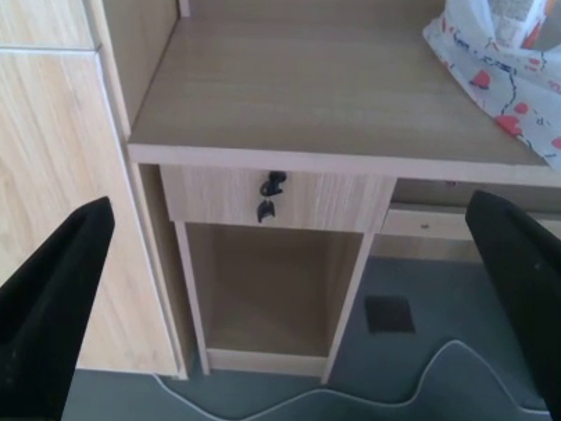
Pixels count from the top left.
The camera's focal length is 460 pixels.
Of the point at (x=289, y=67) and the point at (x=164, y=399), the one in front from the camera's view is the point at (x=289, y=67).
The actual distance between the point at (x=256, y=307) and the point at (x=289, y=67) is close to 53 cm.
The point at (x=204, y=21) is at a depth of 68 cm.
